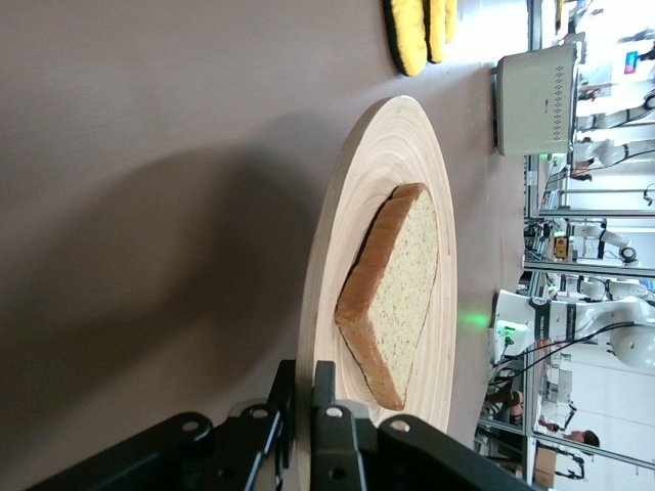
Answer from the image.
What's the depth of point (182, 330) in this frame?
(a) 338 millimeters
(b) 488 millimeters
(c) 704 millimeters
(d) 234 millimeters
d
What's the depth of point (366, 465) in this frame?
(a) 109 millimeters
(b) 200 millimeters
a
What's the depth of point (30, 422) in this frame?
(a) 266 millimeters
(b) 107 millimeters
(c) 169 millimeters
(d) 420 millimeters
c
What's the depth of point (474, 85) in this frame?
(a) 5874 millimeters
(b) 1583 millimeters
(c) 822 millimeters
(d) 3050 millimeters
c
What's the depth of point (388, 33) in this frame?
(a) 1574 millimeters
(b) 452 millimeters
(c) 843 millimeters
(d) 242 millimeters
b
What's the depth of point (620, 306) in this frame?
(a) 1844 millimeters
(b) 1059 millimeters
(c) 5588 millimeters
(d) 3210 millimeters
b
